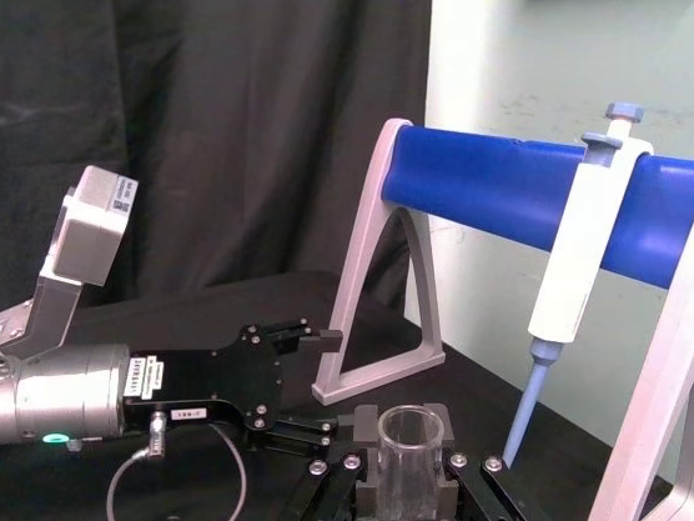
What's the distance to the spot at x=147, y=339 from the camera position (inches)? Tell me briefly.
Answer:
The estimated depth of the spot at x=147, y=339 from the camera is 24.8 inches.
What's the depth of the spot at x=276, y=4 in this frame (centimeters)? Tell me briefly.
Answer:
The depth of the spot at x=276, y=4 is 71.4 centimeters.
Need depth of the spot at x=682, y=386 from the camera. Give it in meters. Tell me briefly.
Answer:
The spot at x=682, y=386 lies at roughly 0.244 meters from the camera.
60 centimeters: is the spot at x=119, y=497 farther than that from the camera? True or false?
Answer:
False
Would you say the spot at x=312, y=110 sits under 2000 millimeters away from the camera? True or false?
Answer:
True
